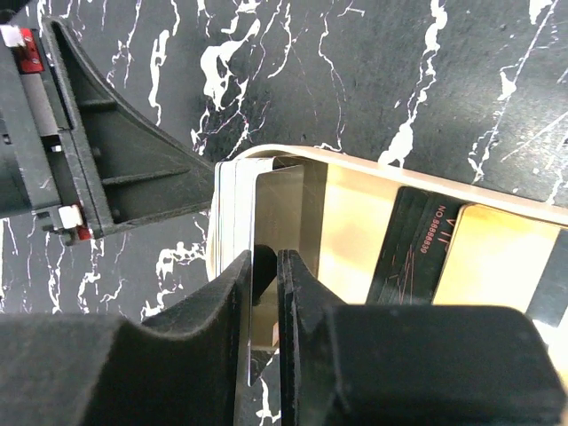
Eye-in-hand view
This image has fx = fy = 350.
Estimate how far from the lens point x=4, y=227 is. around 39.6 cm
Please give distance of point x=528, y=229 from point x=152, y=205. around 17.5 cm
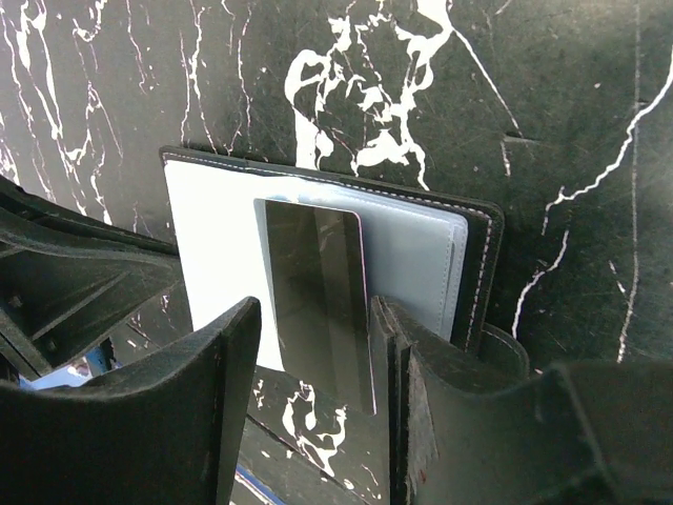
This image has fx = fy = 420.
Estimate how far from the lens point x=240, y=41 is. around 15.3 cm
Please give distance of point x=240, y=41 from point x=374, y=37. around 5.8 cm
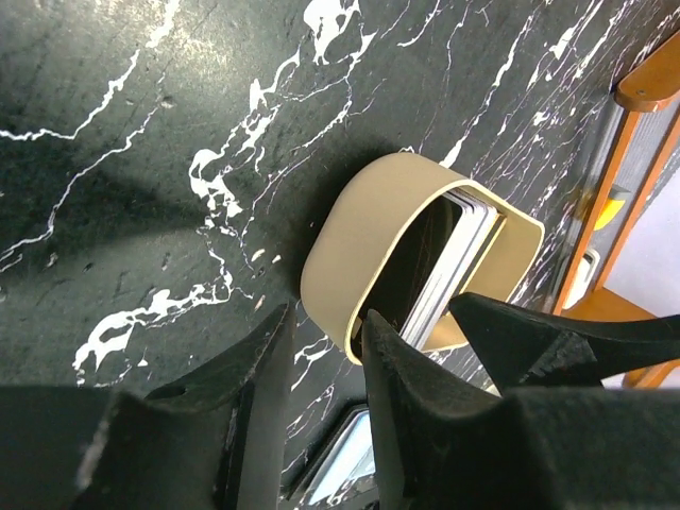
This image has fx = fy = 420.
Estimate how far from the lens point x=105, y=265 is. around 13.8 cm
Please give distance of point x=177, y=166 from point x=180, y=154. around 0.4 cm
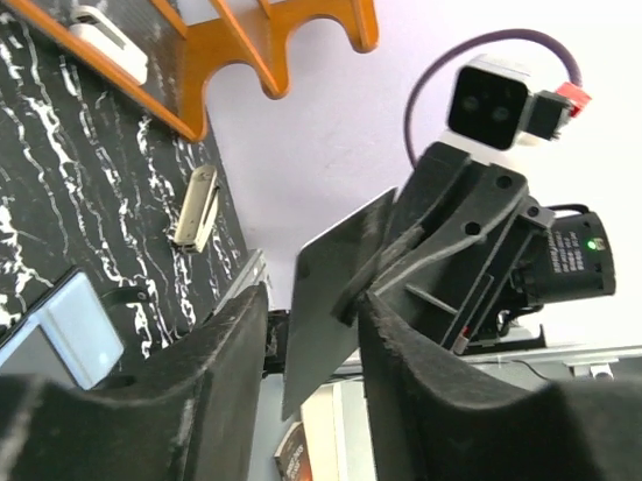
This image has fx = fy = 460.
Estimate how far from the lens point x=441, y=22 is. around 73.6 cm
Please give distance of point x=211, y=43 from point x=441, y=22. around 36.9 cm
